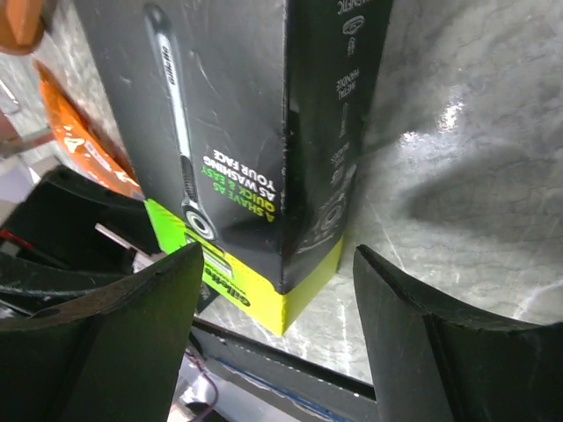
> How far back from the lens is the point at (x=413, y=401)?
0.077 m
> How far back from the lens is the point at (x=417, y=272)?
0.168 m
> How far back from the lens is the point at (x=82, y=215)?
0.256 m
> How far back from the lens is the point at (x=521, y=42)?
0.094 m
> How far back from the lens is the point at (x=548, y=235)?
0.119 m
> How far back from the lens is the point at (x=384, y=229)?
0.165 m
